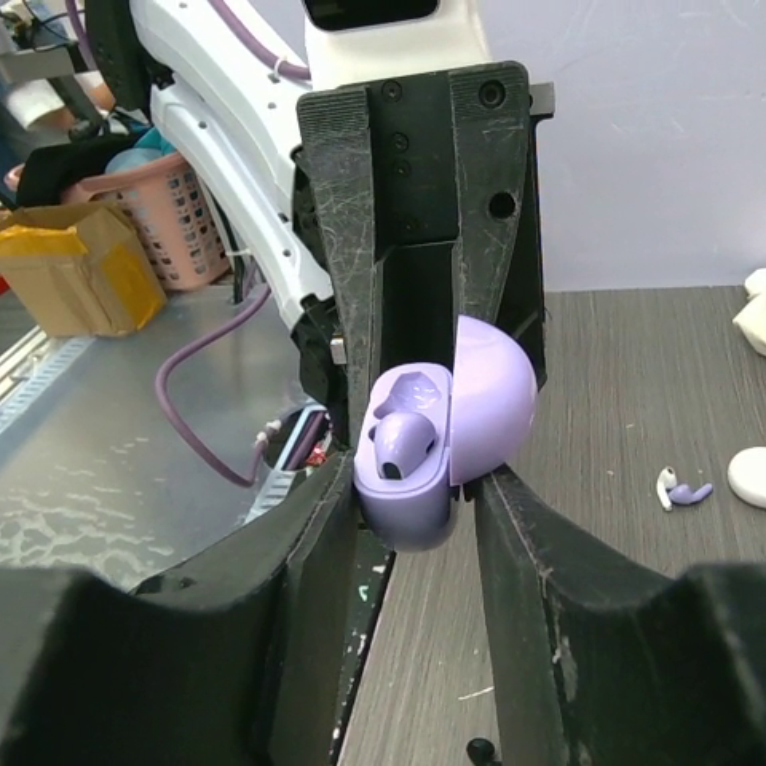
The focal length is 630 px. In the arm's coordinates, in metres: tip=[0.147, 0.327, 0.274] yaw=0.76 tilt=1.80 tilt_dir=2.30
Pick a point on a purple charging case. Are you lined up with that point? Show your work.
Purple charging case: at (446, 450)
Spot straight below the gripper: (416, 465)
Error right in the image ≈ 0.007 m
Error up in the image ≈ -0.011 m (measured in the arm's xy plane; from this camera angle, the point appears above the landing spot)
Image right, in the arm's axes = (cos(yaw), sin(yaw)) = (cos(0.76), sin(0.76)) = (0.725, 0.689)
Image up, in the arm's axes = (-sin(yaw), cos(yaw)) = (-0.689, 0.725)
Move = error right * image right + error up * image up = 0.007 * (0.725, 0.689) + (-0.011) * (-0.689, 0.725) = (0.013, -0.003) m
Target = tip + move = (0.147, 0.327) + (0.013, -0.003) = (0.160, 0.324) m
Distance to move = sqrt(0.013^2 + (-0.003)^2) = 0.013 m
Lined up (within 0.02 m)? 0.013 < 0.02, so yes
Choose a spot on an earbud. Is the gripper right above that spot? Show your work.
Earbud: at (404, 434)
Spot straight below the gripper: (416, 465)
Error right in the image ≈ 0.000 m
Error up in the image ≈ -0.011 m (measured in the arm's xy plane; from this camera angle, the point appears above the landing spot)
Image right, in the arm's axes = (cos(yaw), sin(yaw)) = (cos(0.76), sin(0.76)) = (0.725, 0.689)
Image up, in the arm's axes = (-sin(yaw), cos(yaw)) = (-0.689, 0.725)
Move = error right * image right + error up * image up = 0.000 * (0.725, 0.689) + (-0.011) * (-0.689, 0.725) = (0.008, -0.008) m
Target = tip + move = (0.147, 0.327) + (0.008, -0.008) = (0.155, 0.319) m
Distance to move = sqrt(0.008^2 + (-0.008)^2) = 0.011 m
Lined up (within 0.02 m)? 0.011 < 0.02, so yes
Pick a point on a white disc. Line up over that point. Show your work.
White disc: at (765, 477)
Spot straight below the gripper: (416, 465)
Error right in the image ≈ 0.211 m
Error up in the image ≈ 0.199 m
Image right, in the arm's axes = (cos(yaw), sin(yaw)) = (cos(0.76), sin(0.76)) = (0.725, 0.689)
Image up, in the arm's axes = (-sin(yaw), cos(yaw)) = (-0.689, 0.725)
Move = error right * image right + error up * image up = 0.211 * (0.725, 0.689) + 0.199 * (-0.689, 0.725) = (0.016, 0.290) m
Target = tip + move = (0.147, 0.327) + (0.016, 0.290) = (0.163, 0.617) m
Distance to move = sqrt(0.016^2 + 0.290^2) = 0.290 m
Lined up to begin with (within 0.02 m)? 0.290 >= 0.02, so no
